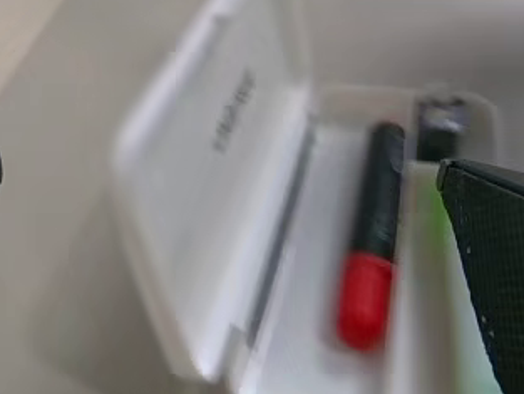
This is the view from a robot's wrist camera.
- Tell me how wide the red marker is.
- roughly 15 millimetres
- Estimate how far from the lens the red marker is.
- It's roughly 238 millimetres from the lens.
